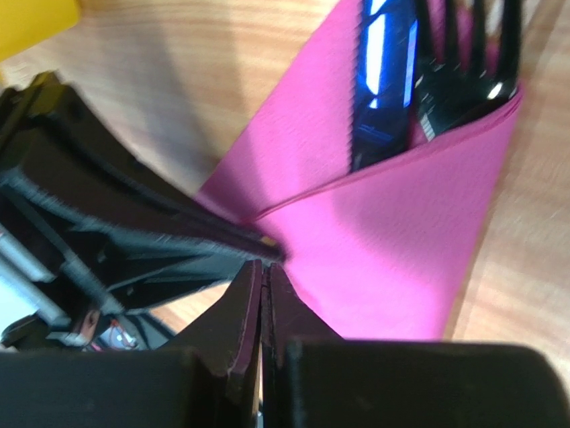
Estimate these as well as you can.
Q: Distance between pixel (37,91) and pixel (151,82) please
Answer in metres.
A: 0.058 m
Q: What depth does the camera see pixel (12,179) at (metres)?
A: 0.133 m
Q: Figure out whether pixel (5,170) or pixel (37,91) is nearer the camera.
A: pixel (5,170)
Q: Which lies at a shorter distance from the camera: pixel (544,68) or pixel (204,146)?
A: pixel (544,68)
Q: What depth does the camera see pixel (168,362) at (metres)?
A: 0.035 m
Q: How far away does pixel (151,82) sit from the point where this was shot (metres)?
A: 0.203 m
